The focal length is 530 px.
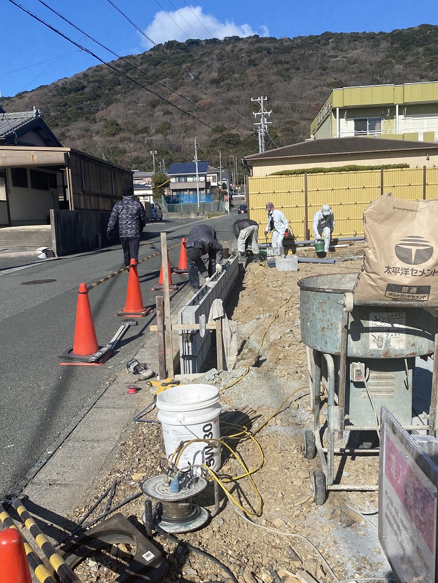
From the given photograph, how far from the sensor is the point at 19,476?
12.9 feet

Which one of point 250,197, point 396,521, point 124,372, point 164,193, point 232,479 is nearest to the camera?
point 396,521

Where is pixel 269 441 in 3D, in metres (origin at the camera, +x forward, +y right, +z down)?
(4.37, 0.42, 1.25)

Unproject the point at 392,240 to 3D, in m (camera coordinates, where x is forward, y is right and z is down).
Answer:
(3.05, 1.00, -0.29)

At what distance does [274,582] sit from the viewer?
108 inches

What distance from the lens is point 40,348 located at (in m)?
7.32

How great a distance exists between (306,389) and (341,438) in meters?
1.74

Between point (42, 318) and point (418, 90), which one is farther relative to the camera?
point (418, 90)

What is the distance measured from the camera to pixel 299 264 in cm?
1468

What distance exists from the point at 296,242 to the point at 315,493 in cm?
1493

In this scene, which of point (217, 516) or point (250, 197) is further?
point (250, 197)

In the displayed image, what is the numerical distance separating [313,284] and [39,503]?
8.25ft

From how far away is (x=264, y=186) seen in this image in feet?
66.4

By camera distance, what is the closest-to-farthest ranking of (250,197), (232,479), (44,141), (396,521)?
(396,521) → (232,479) → (250,197) → (44,141)

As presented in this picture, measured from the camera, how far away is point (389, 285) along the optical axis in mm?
3100

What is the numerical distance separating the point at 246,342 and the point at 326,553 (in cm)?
497

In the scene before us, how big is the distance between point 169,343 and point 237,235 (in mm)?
9901

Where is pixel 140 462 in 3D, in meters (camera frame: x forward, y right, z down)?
(4.08, -0.61, 1.32)

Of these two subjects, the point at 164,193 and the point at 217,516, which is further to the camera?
the point at 164,193

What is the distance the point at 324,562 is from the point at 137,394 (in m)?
3.18

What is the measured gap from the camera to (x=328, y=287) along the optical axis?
4.09 m

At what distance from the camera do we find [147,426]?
4.77 metres

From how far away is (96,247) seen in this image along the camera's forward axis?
23367mm
